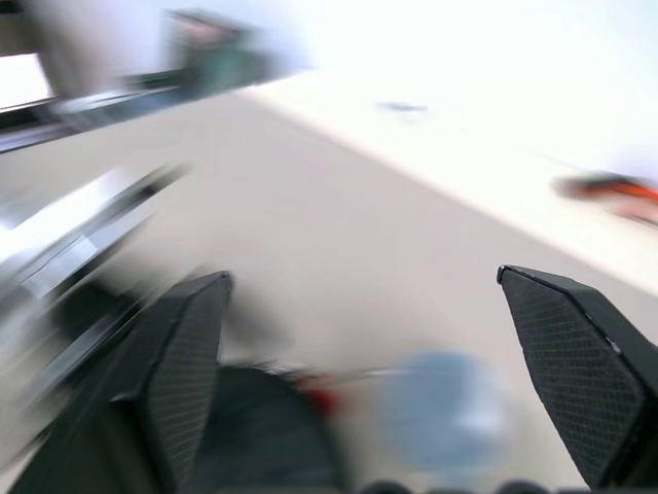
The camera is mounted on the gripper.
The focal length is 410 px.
**Of the two, pixel (636, 467) and pixel (535, 381), which is closest to the camera?**
pixel (636, 467)

**What is the depth value of pixel (508, 232), in cm?**
approx. 44.7 centimeters

**Of pixel (584, 300) and pixel (605, 275), which is a longer way from the camera?**
pixel (605, 275)

